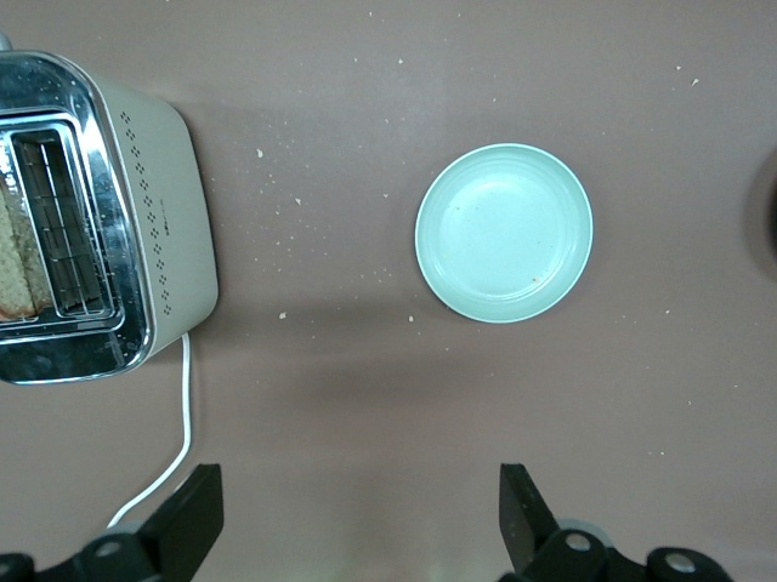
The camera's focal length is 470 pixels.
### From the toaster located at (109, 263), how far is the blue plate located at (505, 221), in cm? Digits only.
39

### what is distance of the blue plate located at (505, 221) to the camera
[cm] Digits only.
53

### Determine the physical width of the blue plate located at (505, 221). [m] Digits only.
0.20

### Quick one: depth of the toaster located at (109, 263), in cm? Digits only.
36

